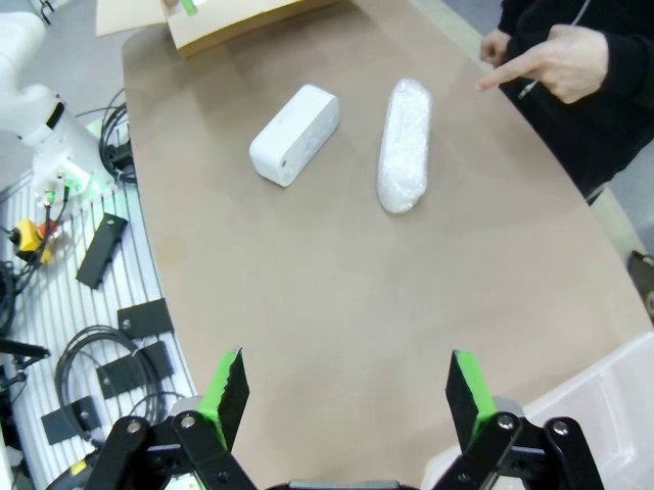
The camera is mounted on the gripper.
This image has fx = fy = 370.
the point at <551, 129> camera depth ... 576 millimetres
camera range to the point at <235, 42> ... 616 millimetres
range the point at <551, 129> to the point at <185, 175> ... 642 millimetres
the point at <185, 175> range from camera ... 514 millimetres
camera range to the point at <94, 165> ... 679 millimetres
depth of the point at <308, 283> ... 445 millimetres
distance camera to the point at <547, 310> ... 409 millimetres
